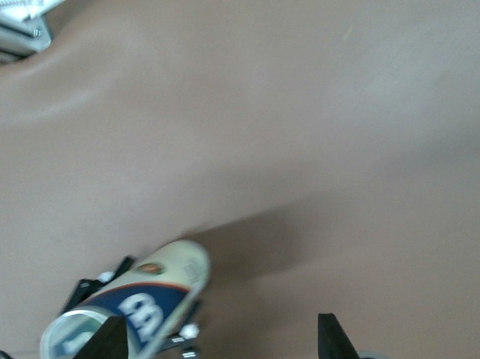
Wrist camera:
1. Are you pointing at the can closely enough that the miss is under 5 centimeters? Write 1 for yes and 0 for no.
0
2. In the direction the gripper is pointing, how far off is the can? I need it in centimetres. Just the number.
12.9
